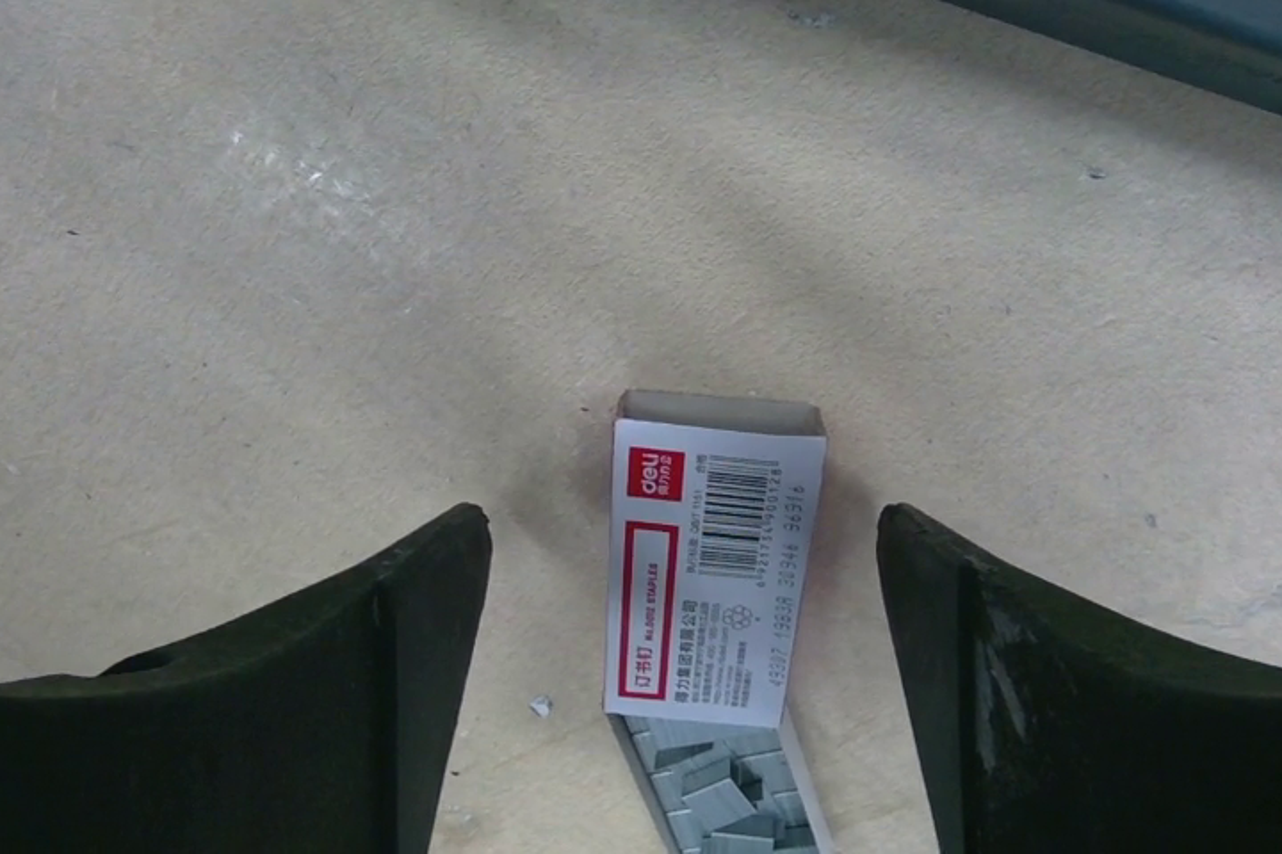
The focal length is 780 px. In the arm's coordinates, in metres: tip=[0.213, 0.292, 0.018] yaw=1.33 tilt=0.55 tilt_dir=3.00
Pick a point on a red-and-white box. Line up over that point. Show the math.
Red-and-white box: at (716, 454)
Where the gripper would land: (682, 518)
Gap right in the image: about 0.007 m
Gap up in the image: about 0.016 m
Image right, in the arm's axes = (cos(yaw), sin(yaw)) = (cos(1.33), sin(1.33)) = (0.238, 0.971)
Image up, in the arm's axes = (-sin(yaw), cos(yaw)) = (-0.971, 0.238)
Move = gap right * image right + gap up * image up = 0.007 * (0.238, 0.971) + 0.016 * (-0.971, 0.238) = (-0.014, 0.011) m
Target = tip + move = (0.213, 0.292) + (-0.014, 0.011) = (0.199, 0.303) m
Distance to move = sqrt((-0.014)^2 + 0.011^2) = 0.018 m
Lined up before moving (within 0.02 m)? 0.018 < 0.02, so yes
